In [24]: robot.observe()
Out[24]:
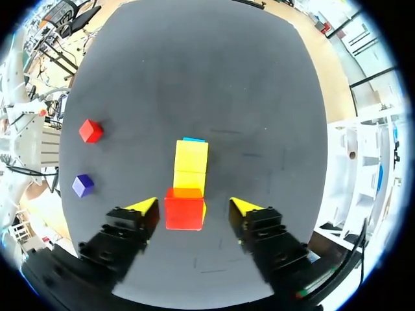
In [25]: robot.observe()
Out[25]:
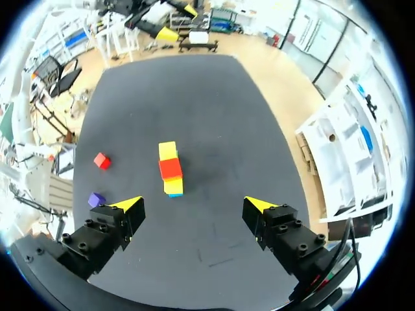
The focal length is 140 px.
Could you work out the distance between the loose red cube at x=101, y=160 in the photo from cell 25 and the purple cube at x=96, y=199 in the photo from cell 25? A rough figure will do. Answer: Around 0.10 m.
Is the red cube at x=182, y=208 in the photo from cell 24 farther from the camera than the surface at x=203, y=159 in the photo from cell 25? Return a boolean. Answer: False
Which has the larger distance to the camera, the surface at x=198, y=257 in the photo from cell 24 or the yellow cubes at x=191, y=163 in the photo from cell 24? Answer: The surface at x=198, y=257 in the photo from cell 24.
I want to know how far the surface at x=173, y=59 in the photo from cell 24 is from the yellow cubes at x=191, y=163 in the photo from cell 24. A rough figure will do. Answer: Around 0.21 m.
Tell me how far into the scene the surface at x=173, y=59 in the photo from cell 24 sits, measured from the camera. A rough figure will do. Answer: Around 0.22 m.
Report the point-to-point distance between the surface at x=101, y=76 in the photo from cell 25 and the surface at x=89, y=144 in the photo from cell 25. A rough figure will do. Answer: Around 0.38 m.
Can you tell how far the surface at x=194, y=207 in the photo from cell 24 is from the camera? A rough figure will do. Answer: Around 0.10 m.
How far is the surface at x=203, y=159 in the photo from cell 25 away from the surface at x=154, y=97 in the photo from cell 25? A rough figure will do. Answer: Around 0.26 m.
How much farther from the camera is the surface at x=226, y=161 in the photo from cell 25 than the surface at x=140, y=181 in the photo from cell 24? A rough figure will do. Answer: 0.13 m.
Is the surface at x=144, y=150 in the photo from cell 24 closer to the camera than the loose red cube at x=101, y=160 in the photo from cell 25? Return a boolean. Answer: True
